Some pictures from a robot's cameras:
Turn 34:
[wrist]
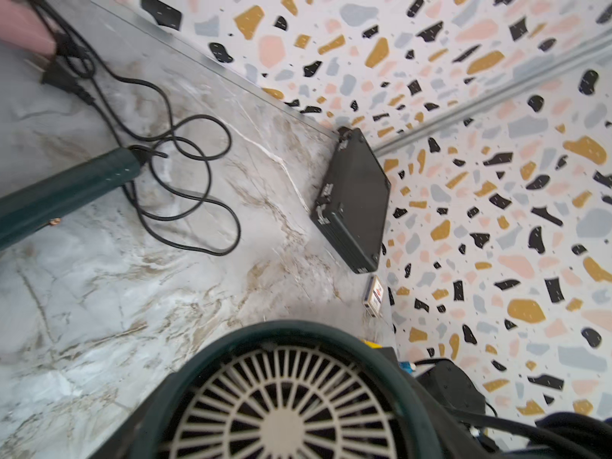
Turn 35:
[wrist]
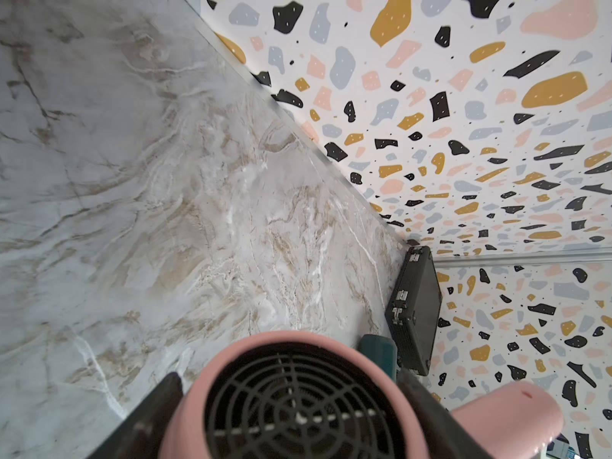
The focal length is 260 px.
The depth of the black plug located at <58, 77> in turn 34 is twenty-six centimetres.
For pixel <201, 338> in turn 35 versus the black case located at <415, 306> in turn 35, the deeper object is the black case located at <415, 306> in turn 35.
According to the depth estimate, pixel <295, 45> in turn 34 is forty-seven centimetres from the camera.
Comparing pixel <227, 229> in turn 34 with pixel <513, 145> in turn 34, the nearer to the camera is pixel <227, 229> in turn 34.
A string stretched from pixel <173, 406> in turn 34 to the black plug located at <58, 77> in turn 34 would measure thirty-five centimetres.
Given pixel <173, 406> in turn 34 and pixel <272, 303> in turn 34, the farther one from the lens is pixel <272, 303> in turn 34.
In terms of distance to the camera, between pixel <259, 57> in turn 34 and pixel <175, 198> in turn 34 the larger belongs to pixel <259, 57> in turn 34.
